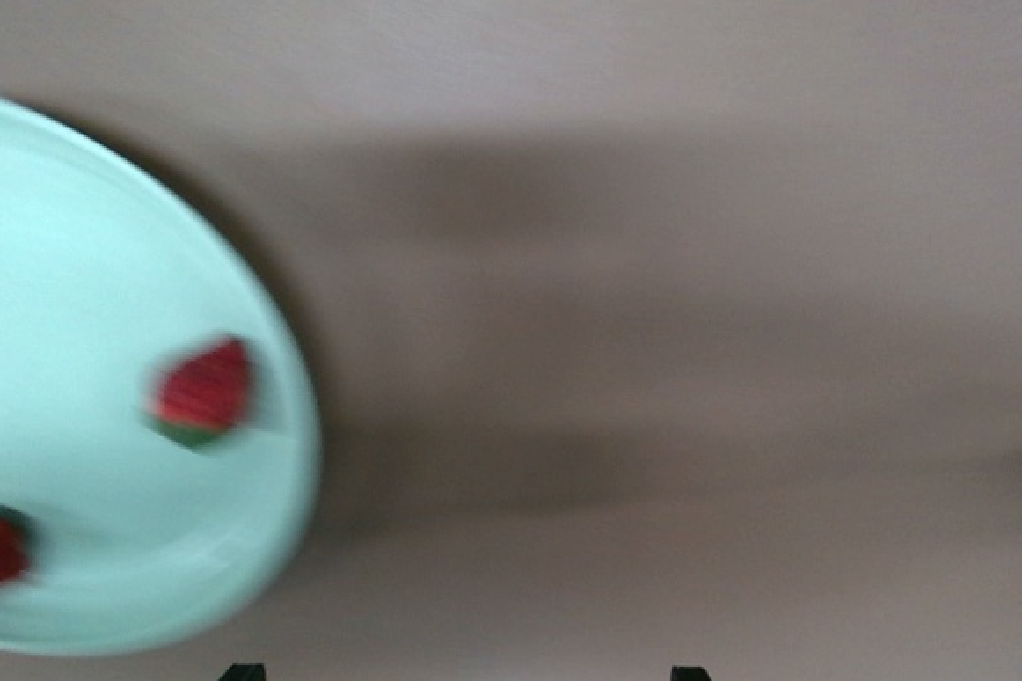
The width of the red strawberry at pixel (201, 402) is 1.3 inches.
